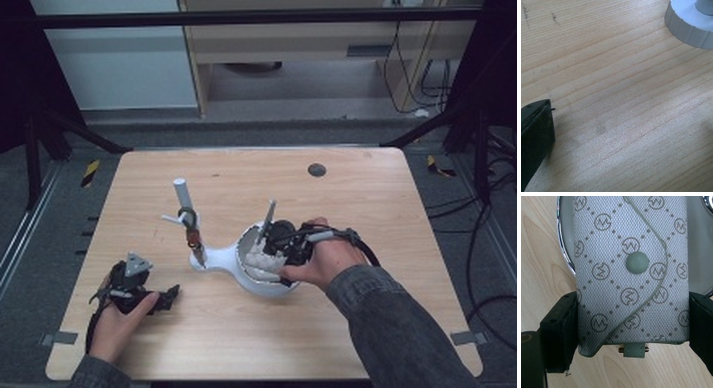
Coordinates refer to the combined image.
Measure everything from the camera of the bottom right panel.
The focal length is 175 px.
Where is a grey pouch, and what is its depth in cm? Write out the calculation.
Location: (632, 271)
Edges: (576, 276), (687, 274)
Size in the image = √((687 − 576)² + (276 − 274)²) = 111 px
Physical size ≈ 5.5 cm
Depth = focal length × physical size ÷ size in the image = 175 × 5.5 ÷ 111 = 8.7 cm
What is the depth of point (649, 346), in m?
0.23
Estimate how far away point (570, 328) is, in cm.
7.7
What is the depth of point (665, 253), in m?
0.08
